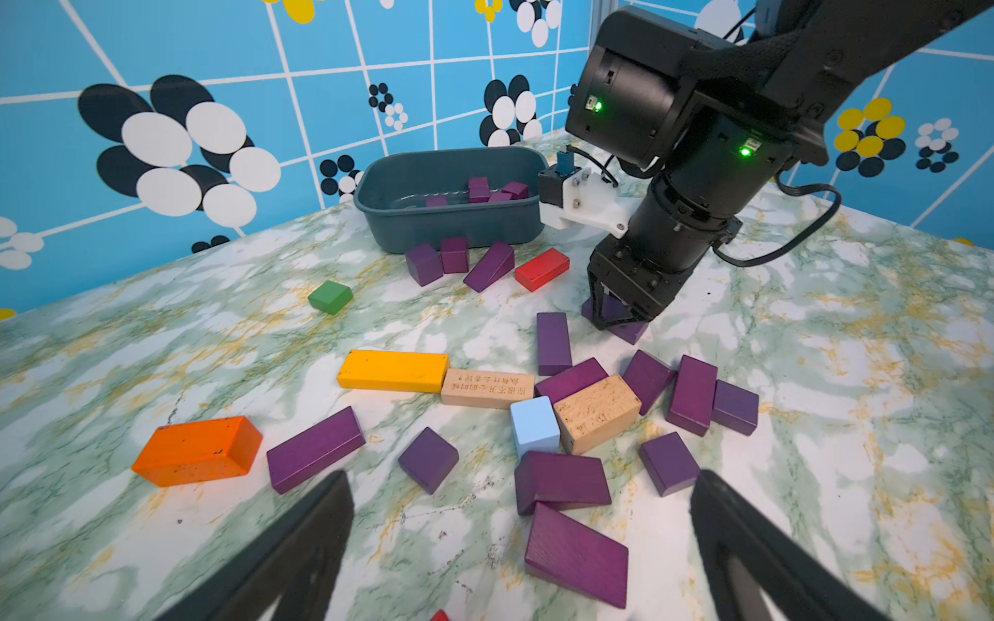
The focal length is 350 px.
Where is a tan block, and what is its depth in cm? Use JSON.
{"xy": [598, 410], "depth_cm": 25.3}
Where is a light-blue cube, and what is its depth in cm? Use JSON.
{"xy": [536, 428], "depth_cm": 24.4}
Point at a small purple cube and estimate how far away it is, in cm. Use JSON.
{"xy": [429, 458], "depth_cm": 24.6}
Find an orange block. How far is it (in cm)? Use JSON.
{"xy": [202, 451], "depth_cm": 23.5}
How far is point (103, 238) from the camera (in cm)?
40.0
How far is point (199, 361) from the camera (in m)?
0.327
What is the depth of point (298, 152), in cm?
49.1
